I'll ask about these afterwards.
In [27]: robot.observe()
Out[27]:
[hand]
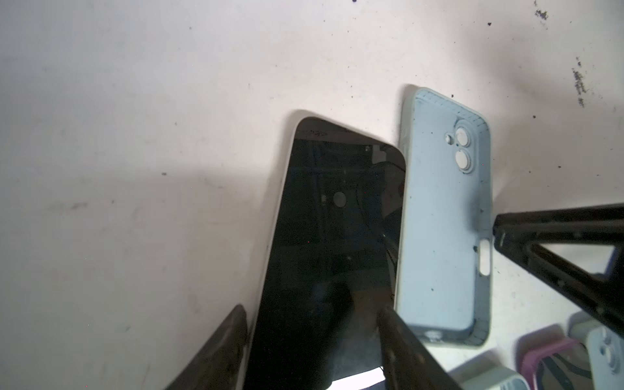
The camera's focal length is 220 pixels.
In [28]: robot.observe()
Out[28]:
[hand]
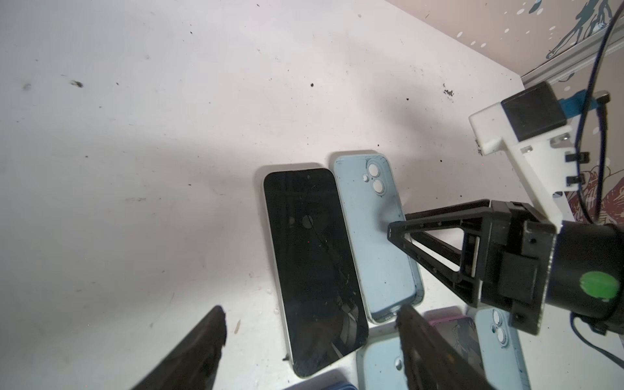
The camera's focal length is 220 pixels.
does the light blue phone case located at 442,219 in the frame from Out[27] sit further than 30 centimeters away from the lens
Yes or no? No
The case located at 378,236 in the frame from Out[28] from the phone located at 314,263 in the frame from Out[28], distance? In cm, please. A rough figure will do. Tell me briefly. I get 8 centimeters.
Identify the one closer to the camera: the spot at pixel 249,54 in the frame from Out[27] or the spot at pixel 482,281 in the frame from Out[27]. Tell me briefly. The spot at pixel 249,54 in the frame from Out[27] is the nearer one.
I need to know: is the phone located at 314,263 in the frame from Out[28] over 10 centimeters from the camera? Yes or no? Yes
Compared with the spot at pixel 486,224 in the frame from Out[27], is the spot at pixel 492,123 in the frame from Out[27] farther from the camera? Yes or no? Yes
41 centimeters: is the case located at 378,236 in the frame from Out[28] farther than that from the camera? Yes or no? No
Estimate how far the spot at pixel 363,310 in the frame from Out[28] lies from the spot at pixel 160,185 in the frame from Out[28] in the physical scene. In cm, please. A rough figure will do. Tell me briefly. approx 19 centimeters
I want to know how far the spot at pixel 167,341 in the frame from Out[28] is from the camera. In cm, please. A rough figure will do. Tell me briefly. 13 centimeters from the camera.
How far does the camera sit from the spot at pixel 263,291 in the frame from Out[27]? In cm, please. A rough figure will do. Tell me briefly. Its depth is about 10 centimeters.
